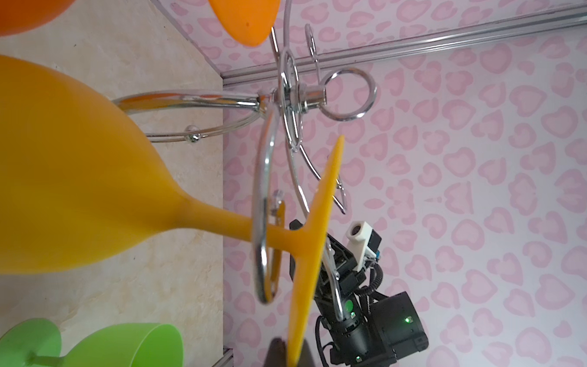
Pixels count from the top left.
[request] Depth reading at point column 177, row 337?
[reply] 30.0 cm
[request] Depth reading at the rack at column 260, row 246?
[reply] 6.7 cm
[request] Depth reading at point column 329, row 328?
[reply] 41.0 cm
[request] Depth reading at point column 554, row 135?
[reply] 70.4 cm
